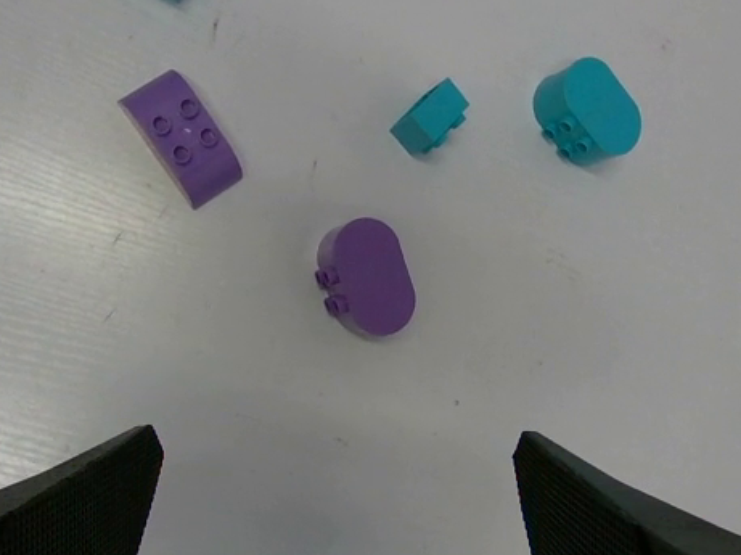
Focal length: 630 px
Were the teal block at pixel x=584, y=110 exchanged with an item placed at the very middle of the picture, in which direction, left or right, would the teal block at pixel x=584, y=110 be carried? Left
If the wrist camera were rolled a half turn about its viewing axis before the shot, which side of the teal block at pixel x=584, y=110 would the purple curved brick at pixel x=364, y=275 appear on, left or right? Right
